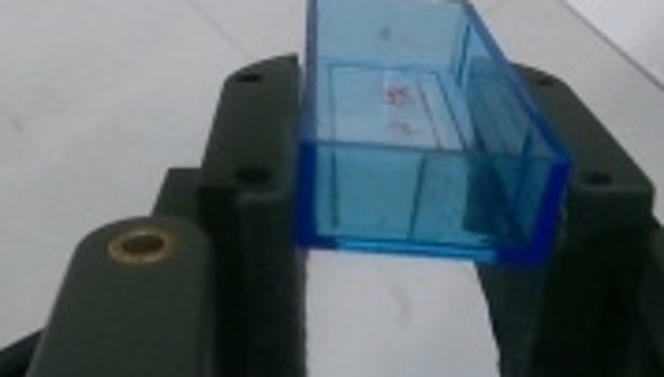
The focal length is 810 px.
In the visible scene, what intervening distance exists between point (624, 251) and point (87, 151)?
0.149 m

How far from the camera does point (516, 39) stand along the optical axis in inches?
9.67

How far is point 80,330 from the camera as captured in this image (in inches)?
2.62

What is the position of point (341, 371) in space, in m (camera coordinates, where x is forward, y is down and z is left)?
(0.186, 0.042, -0.002)

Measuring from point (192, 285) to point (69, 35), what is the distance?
0.541 feet

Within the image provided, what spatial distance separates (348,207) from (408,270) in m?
0.118

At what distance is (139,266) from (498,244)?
0.038m

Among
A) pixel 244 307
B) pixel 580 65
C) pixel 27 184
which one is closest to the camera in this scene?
pixel 244 307

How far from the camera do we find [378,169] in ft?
0.278

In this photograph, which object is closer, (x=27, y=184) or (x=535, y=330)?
(x=535, y=330)

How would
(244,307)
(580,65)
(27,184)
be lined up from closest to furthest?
(244,307) → (27,184) → (580,65)

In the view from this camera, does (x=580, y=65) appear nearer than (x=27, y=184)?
No

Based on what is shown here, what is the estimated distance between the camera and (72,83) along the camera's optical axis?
212mm

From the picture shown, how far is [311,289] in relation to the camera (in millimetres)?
195

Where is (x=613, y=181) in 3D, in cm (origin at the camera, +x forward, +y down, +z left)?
(8.8, -0.1, -3.1)

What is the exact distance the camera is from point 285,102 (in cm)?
10.3

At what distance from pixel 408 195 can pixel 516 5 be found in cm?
18.3

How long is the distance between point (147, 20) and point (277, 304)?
15.8 centimetres

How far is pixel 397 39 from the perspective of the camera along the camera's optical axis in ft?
0.402

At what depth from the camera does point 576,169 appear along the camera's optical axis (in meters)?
0.090

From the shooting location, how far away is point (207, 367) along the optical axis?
64 millimetres

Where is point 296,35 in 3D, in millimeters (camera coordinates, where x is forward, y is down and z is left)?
(233, -44, 10)
